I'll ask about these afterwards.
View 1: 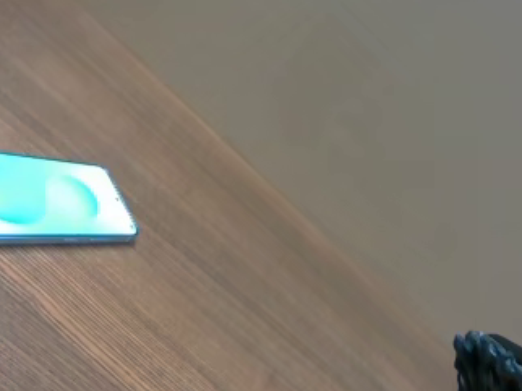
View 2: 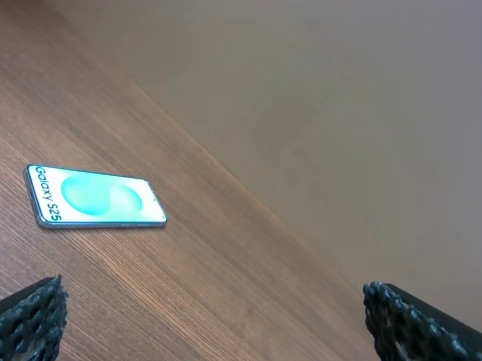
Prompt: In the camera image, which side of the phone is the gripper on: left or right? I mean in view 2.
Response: right

